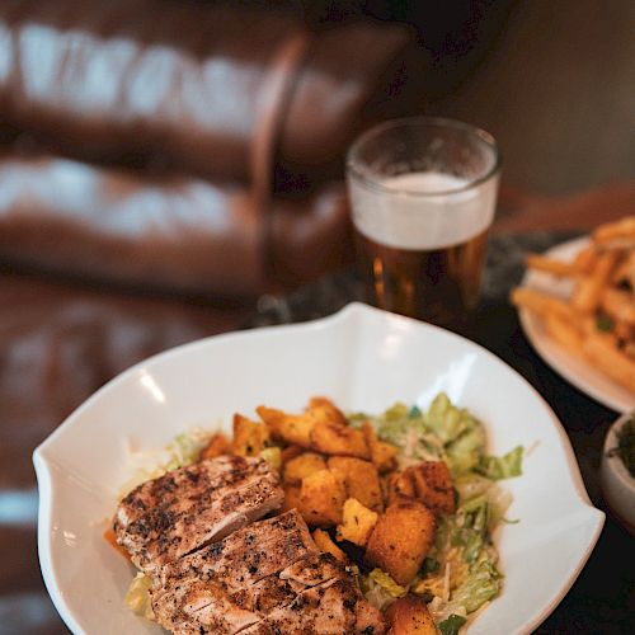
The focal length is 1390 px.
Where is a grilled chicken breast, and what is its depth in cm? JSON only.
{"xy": [193, 508], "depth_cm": 60.6}
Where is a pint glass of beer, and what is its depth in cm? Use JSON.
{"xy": [423, 213], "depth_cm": 74.4}
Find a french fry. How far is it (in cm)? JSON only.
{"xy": [540, 302], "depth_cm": 76.4}
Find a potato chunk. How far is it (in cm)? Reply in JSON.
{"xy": [401, 540], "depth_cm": 59.9}
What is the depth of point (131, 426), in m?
0.674
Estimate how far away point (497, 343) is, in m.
0.786
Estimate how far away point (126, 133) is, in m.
1.010
